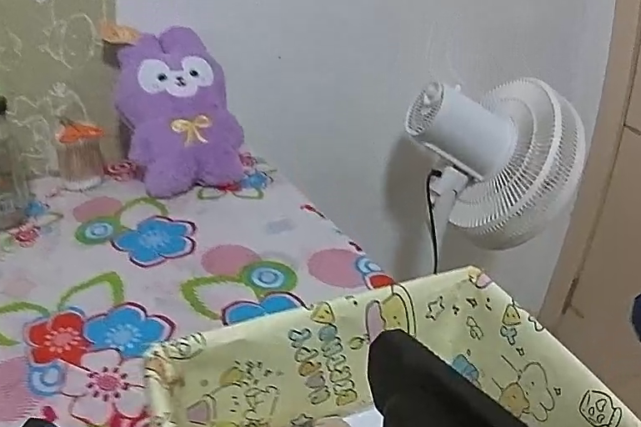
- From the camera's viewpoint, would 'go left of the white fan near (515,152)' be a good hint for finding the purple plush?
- yes
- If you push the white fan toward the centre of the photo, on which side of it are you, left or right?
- right
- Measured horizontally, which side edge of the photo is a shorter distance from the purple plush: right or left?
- left
